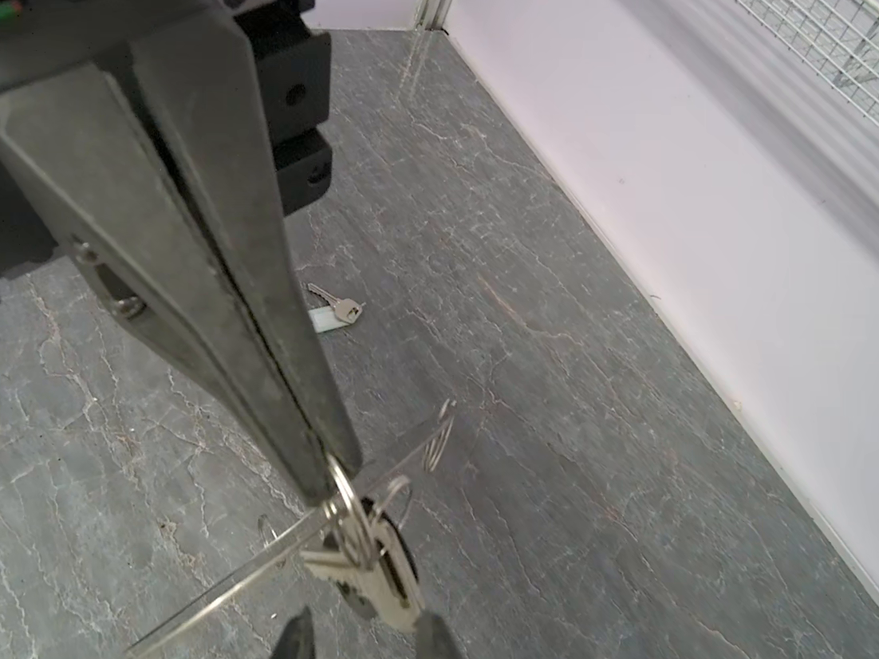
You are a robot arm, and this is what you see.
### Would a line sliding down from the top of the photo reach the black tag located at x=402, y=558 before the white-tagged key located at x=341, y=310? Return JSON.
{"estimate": "no"}

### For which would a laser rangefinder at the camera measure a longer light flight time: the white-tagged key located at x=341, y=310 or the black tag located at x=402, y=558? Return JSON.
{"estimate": "the white-tagged key"}

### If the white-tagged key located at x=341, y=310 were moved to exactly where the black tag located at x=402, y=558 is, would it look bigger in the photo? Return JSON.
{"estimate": "yes"}

